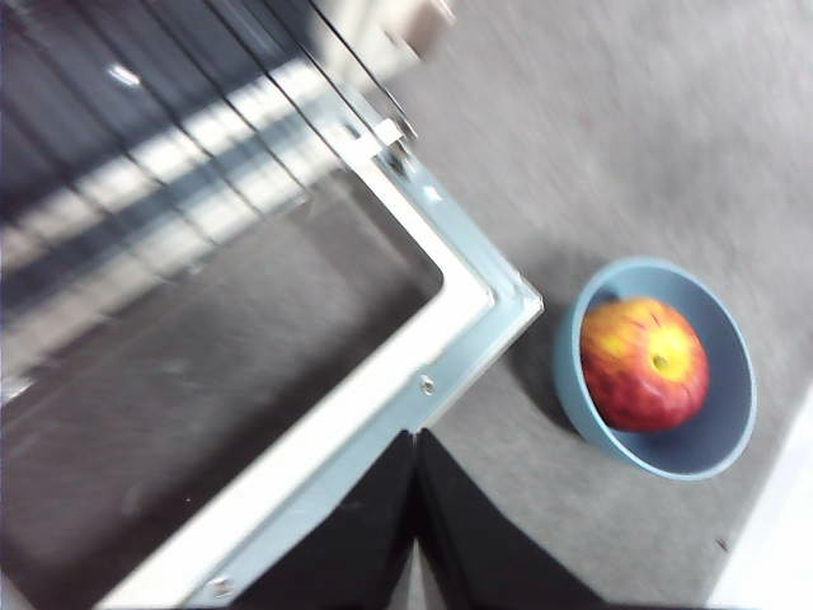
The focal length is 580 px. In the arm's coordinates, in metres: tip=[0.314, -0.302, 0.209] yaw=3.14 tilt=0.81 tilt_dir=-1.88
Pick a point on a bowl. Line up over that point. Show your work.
Bowl: pixel (695, 450)
Spot straight below the gripper: (320, 500)
Error right in the picture ≈ 0.212 m
Error up in the picture ≈ 0.031 m
Picture right, in the arm's axes = (cos(yaw), sin(yaw)) = (cos(3.14), sin(3.14)) = (-1.000, 0.002)
Picture up, in the arm's axes = (-sin(yaw), cos(yaw)) = (-0.002, -1.000)
Move = error right * picture right + error up * picture up = 0.212 * (-1.000, 0.002) + 0.031 * (-0.002, -1.000) = (-0.212, -0.031) m
Target = tip + move = (0.314, -0.302) + (-0.212, -0.031) = (0.102, -0.333) m
Length of the move = sqrt((-0.212)^2 + (-0.031)^2) = 0.214 m
Already lined up (within 0.02 m)? 0.214 >= 0.02, so no
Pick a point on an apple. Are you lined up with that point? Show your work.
Apple: pixel (644, 362)
Spot straight below the gripper: (320, 500)
Error right in the picture ≈ 0.163 m
Error up in the picture ≈ 0.070 m
Picture right, in the arm's axes = (cos(yaw), sin(yaw)) = (cos(3.14), sin(3.14)) = (-1.000, 0.002)
Picture up, in the arm's axes = (-sin(yaw), cos(yaw)) = (-0.002, -1.000)
Move = error right * picture right + error up * picture up = 0.163 * (-1.000, 0.002) + 0.070 * (-0.002, -1.000) = (-0.163, -0.070) m
Target = tip + move = (0.314, -0.302) + (-0.163, -0.070) = (0.151, -0.372) m
Length of the move = sqrt((-0.163)^2 + (-0.070)^2) = 0.177 m
Lined up (within 0.02 m)? 0.177 >= 0.02, so no
